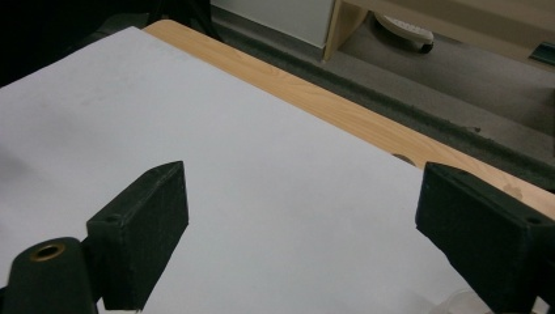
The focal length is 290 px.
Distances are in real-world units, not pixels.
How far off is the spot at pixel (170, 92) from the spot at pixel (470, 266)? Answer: Approx. 44 centimetres.
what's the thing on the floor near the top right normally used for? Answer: It looks like a shoe, which is worn to protect the foot when walking.
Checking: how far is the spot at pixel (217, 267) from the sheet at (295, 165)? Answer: Approx. 15 centimetres.
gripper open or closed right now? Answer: open
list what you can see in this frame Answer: gripper fingers, white sheet, wooden table, a shoe, grey floor
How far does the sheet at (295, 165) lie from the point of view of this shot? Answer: Approx. 37 centimetres.
